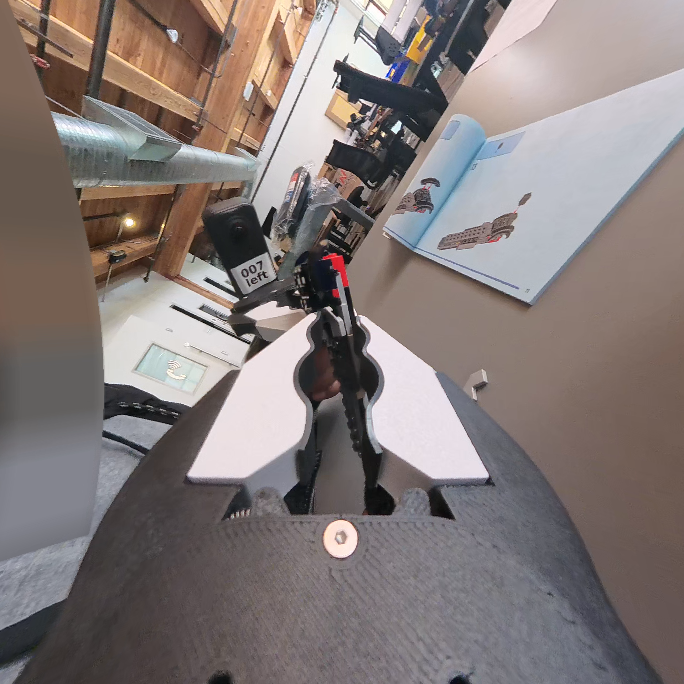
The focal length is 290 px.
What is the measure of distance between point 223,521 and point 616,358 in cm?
14.3

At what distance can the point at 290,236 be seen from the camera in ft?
5.667

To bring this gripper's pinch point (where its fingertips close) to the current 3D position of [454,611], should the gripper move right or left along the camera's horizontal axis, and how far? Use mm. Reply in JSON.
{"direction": "right", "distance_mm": 18}

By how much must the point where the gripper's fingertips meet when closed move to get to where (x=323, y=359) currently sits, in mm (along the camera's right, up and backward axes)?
(-15, -31, -106)

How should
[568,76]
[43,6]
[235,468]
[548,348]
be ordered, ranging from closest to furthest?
[235,468]
[548,348]
[568,76]
[43,6]

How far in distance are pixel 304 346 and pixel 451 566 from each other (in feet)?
0.250

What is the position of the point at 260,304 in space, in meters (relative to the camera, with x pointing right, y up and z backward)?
(-0.070, 0.033, -0.248)

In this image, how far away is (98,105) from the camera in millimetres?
2310

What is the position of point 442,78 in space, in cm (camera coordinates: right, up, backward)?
(136.6, 357.1, -389.6)

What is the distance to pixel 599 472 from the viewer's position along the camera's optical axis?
100mm

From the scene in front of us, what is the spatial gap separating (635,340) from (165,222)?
594.6 cm

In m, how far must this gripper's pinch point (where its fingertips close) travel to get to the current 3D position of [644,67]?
0.220

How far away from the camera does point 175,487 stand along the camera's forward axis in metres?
0.061

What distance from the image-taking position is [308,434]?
7.4 centimetres

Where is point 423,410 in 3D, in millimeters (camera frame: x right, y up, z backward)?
(23, -20, -82)

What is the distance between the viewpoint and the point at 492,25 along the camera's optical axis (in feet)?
7.329

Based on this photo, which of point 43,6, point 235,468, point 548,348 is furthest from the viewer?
point 43,6

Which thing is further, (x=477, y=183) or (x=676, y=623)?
(x=477, y=183)

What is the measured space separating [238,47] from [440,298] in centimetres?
632.7

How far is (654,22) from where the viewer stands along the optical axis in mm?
169

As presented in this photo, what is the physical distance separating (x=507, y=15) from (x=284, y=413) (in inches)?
26.13

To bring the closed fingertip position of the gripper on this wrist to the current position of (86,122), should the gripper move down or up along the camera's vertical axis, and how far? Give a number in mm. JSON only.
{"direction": "up", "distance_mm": 1616}

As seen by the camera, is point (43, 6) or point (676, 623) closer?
point (676, 623)

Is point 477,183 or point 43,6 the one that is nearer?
point 477,183

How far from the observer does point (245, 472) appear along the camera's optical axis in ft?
0.212

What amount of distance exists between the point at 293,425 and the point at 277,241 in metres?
1.875

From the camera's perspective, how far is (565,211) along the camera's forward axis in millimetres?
162
